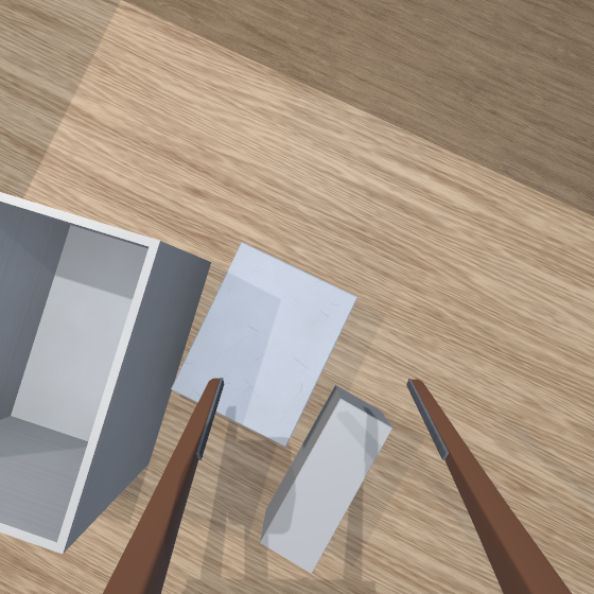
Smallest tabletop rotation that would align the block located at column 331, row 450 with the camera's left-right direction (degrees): 61
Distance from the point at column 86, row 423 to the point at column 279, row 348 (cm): 14.8
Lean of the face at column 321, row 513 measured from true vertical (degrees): 90
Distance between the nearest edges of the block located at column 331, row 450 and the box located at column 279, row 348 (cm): 1.3
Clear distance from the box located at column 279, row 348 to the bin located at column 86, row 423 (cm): 0.7
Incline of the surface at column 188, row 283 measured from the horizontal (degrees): 90
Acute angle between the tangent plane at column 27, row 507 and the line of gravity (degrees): 0
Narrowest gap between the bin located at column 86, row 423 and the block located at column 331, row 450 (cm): 8.8
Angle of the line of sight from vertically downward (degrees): 2
